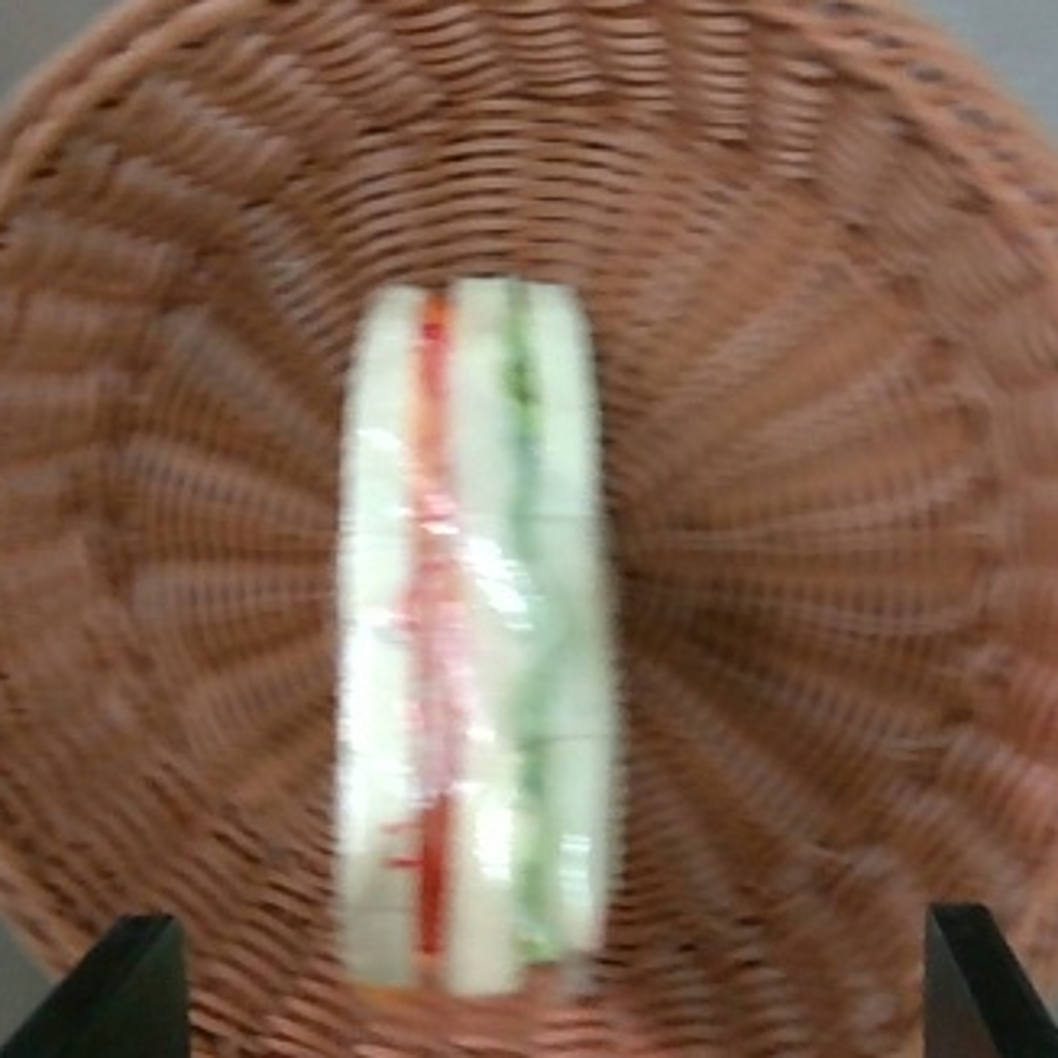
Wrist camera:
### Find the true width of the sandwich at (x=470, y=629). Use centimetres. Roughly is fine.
5 centimetres

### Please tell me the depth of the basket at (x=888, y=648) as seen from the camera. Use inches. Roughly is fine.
12 inches

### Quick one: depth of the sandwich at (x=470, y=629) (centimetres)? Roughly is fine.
23 centimetres

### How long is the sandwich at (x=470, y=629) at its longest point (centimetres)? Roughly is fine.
14 centimetres

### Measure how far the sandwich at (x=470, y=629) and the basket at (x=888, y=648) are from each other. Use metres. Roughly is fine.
0.12 metres

